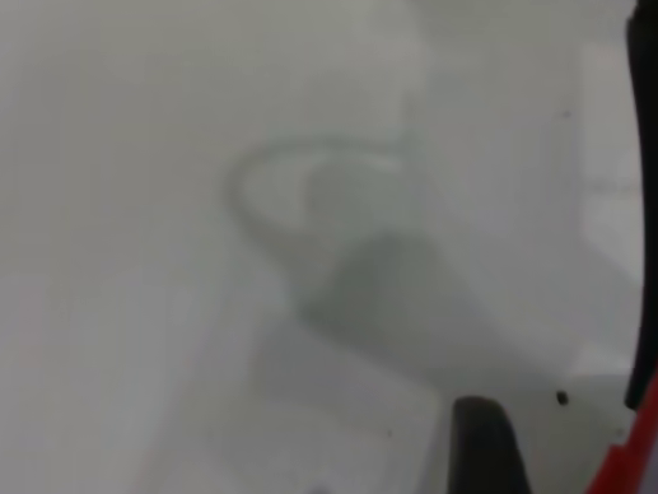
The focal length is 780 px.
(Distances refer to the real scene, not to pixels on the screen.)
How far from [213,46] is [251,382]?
13.1 centimetres

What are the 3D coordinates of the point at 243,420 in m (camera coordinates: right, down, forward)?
(-0.026, 0.054, 0.239)

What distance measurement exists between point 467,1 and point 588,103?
2.54 inches

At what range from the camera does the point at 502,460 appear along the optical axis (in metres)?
0.103

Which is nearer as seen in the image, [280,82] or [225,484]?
[225,484]

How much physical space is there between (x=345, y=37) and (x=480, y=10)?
2.31 inches

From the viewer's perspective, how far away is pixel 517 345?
26.1 cm

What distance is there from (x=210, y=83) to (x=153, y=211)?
5.6cm

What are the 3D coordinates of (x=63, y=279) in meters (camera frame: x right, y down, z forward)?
(-0.085, 0.011, 0.254)

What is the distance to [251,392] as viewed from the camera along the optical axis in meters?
0.243

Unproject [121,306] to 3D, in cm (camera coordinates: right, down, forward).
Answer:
(-6.6, 1.9, 25.1)

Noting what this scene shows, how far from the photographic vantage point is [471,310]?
0.868 ft

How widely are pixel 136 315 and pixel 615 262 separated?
0.167 metres

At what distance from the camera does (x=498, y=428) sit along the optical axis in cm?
11.2

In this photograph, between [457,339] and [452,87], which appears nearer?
[457,339]

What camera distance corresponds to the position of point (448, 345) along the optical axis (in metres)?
0.258

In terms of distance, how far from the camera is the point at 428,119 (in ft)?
0.971

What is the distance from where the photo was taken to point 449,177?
0.286 meters

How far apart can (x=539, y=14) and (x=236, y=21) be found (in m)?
0.123

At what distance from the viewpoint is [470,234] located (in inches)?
10.91
